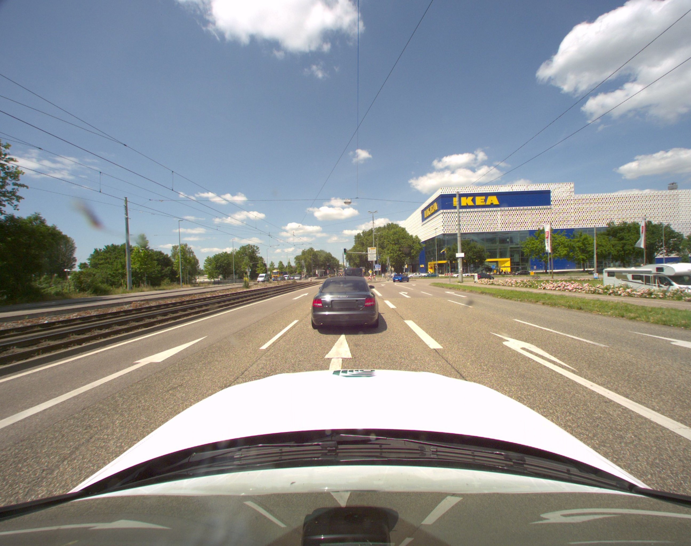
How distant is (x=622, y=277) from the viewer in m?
25.7

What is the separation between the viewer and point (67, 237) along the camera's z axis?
79.5 feet

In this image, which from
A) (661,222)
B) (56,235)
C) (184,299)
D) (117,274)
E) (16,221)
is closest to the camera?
(184,299)

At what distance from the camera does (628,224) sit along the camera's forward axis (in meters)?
77.4

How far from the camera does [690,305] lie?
8.90 m

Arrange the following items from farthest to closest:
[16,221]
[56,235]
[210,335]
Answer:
[56,235] > [16,221] > [210,335]

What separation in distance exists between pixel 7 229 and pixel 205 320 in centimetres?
2550

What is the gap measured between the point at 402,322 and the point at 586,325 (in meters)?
4.92

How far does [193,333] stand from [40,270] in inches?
1115

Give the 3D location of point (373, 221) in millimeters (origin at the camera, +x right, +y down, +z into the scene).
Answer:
(4857, -10230, 53955)

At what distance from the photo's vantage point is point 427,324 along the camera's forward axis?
736 cm

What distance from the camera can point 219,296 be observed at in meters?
22.0

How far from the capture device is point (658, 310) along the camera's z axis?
771 cm

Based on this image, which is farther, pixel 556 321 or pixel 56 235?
pixel 56 235

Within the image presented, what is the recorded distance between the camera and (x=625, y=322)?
7.21 m

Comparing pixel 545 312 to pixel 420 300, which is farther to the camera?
pixel 420 300

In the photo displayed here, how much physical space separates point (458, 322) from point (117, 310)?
1643 cm

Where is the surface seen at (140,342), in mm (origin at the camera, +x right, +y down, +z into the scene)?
(-4871, 1627, 5999)

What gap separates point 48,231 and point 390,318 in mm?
31287

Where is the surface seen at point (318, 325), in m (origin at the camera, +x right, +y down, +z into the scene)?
(-0.83, 1.39, 6.80)

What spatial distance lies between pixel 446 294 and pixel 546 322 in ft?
31.6

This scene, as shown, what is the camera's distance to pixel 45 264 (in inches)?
912

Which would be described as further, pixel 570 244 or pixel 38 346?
pixel 570 244
